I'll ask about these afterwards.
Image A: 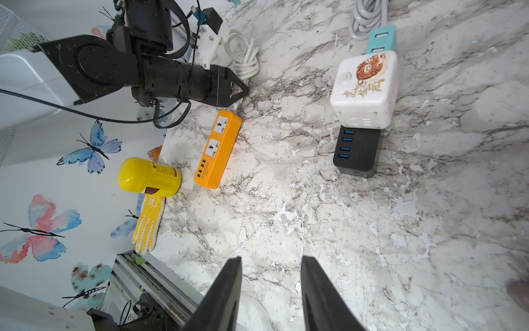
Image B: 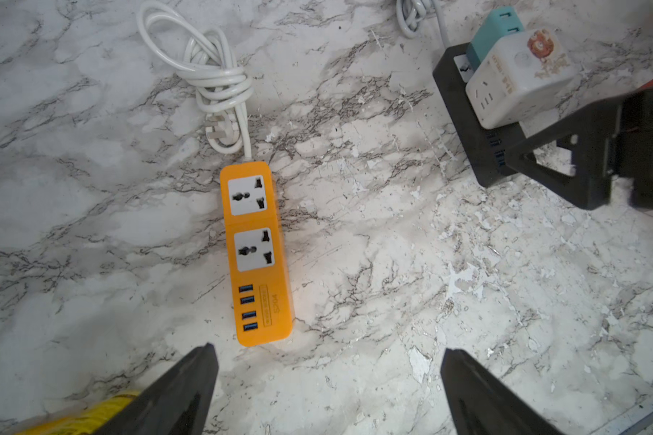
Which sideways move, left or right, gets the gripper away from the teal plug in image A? left
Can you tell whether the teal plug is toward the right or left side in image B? right
